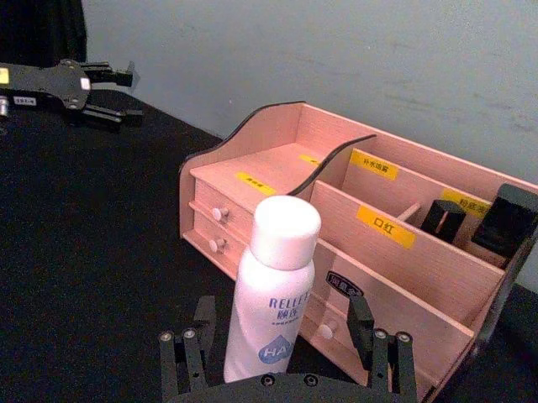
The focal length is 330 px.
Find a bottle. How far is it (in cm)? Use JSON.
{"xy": [275, 274], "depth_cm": 17.0}
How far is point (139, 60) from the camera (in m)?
0.754
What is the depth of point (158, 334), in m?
0.261
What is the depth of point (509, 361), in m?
0.285
